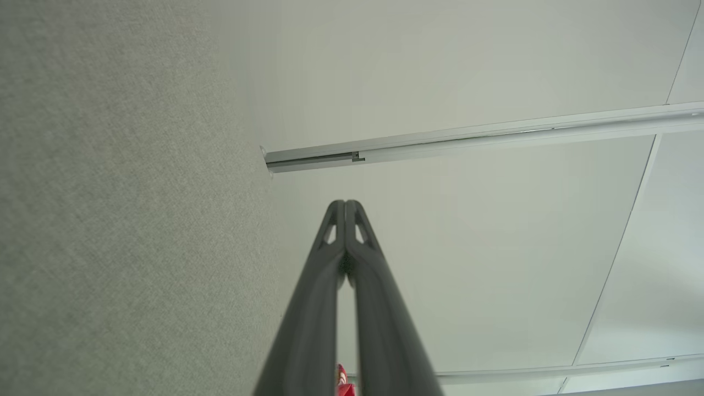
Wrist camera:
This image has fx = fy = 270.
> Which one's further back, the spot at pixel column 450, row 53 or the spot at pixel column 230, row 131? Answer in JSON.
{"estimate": "spot at pixel column 450, row 53"}
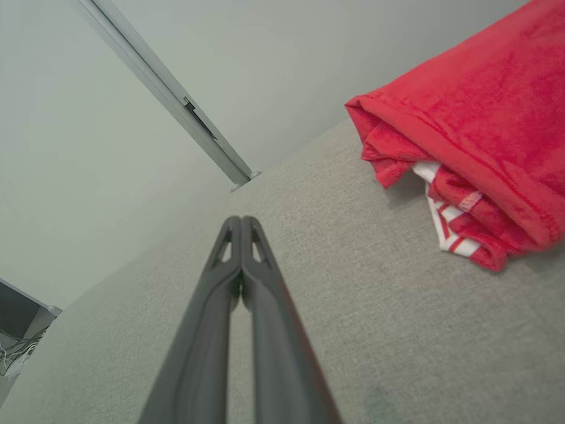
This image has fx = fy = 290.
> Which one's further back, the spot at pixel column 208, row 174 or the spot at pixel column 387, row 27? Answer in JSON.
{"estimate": "spot at pixel column 208, row 174"}
